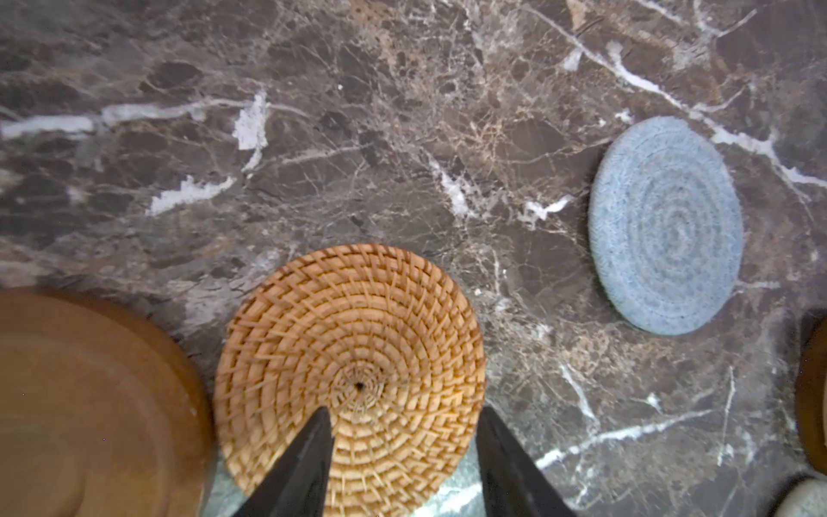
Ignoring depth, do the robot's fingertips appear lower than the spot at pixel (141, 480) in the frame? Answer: no
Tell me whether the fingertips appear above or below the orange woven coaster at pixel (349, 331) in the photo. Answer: below
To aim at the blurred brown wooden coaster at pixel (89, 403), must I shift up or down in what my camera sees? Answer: up
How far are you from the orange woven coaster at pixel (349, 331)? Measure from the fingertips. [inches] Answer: 1.4
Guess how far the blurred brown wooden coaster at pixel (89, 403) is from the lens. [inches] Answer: 3.5
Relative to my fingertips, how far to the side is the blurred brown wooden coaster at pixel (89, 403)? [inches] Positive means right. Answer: -3.8
